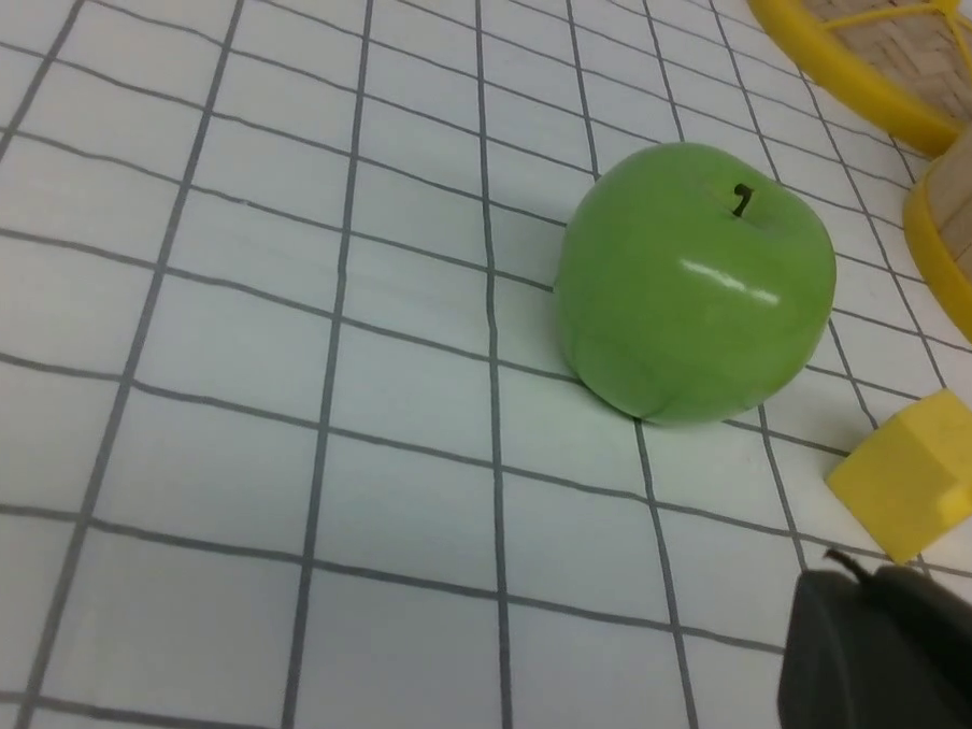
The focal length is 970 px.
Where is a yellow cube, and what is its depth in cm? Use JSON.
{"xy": [926, 471], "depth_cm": 28.0}
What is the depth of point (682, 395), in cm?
26.4
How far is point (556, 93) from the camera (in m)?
0.399
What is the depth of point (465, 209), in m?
0.322
